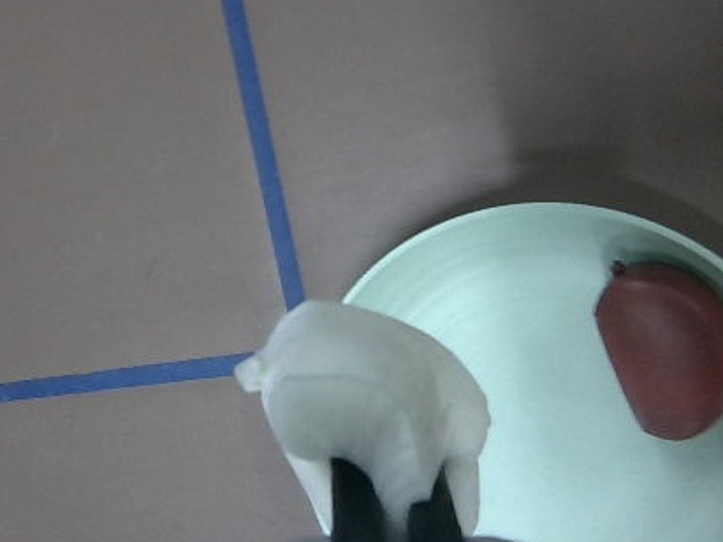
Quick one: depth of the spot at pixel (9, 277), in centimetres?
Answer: 40.1
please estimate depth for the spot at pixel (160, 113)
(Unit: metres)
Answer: 0.363
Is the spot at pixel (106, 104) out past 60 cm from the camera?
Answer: No.
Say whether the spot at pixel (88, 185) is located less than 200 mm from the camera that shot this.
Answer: No.
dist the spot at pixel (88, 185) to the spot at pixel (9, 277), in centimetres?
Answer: 6.7
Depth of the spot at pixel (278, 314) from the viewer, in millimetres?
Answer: 370
